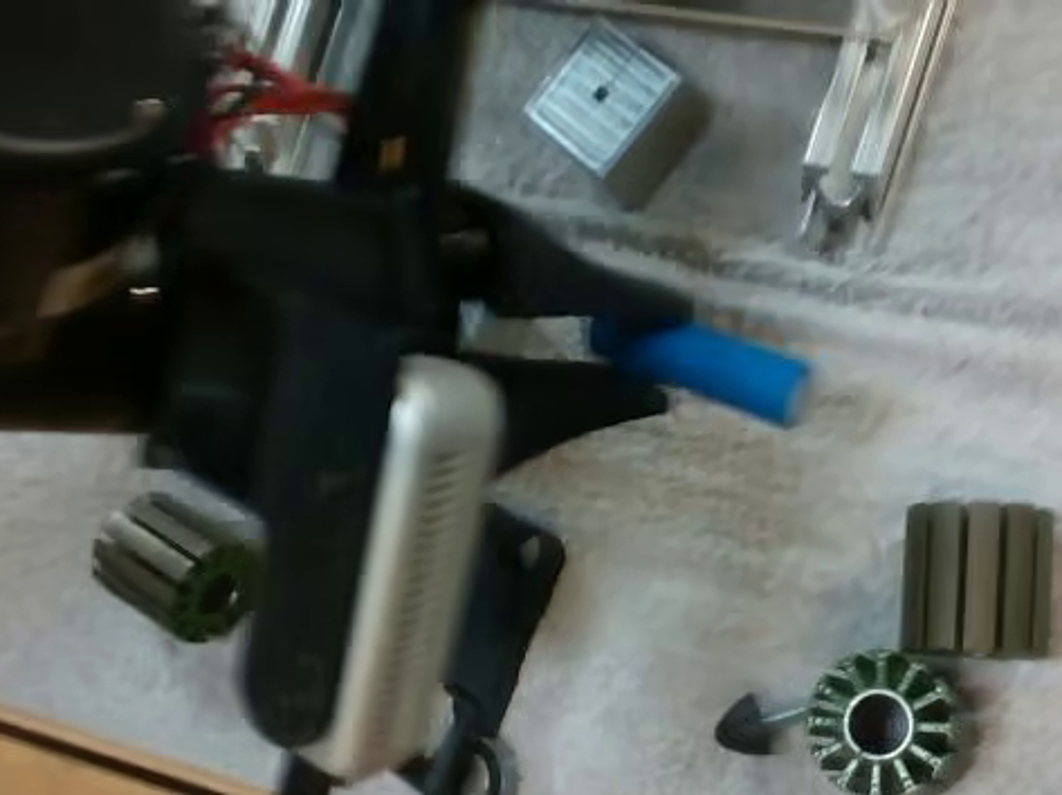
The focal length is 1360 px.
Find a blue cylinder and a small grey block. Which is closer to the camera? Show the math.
Blue cylinder: at (712, 371), depth ≈ 36.1 cm
Small grey block: at (614, 102), depth ≈ 43.2 cm
Compare the depths: 36.1 < 43.2
Closer: blue cylinder
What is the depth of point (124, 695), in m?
0.506
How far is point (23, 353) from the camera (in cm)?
26.0
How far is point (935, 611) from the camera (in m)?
0.380
